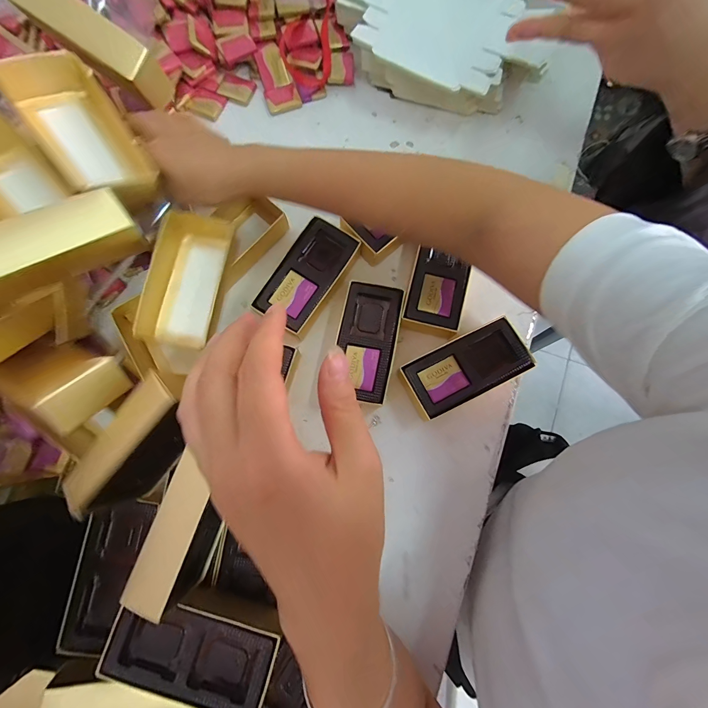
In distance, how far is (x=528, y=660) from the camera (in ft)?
0.651

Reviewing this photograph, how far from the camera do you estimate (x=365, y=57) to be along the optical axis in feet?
1.165

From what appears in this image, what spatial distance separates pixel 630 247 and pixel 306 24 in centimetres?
45.0

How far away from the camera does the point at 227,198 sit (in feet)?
0.920

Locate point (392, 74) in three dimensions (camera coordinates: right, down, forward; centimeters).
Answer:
(4.3, -31.4, 35.8)

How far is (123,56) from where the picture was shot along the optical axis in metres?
0.277

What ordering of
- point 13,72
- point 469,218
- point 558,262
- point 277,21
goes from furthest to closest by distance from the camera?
point 277,21 → point 13,72 → point 469,218 → point 558,262

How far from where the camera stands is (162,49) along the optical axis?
36.1 centimetres

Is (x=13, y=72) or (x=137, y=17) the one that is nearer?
(x=13, y=72)

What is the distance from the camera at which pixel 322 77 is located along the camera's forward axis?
0.382 m

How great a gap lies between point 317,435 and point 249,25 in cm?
48.5

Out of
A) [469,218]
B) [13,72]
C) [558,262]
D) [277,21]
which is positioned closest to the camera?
[558,262]

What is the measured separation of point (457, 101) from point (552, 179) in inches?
5.61

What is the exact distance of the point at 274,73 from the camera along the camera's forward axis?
38.1cm

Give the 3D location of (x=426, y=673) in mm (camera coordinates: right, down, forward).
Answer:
(63, 276, 275)

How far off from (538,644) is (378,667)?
10.4cm

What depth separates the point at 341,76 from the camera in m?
0.379

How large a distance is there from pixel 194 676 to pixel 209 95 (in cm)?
56.2

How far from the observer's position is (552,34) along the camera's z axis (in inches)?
10.13

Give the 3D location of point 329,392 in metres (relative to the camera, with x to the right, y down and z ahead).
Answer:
(-0.011, 0.017, 0.142)

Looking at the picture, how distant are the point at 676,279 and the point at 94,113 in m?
0.441

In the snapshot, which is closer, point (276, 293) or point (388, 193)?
point (388, 193)

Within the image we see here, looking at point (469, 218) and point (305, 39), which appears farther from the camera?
point (305, 39)
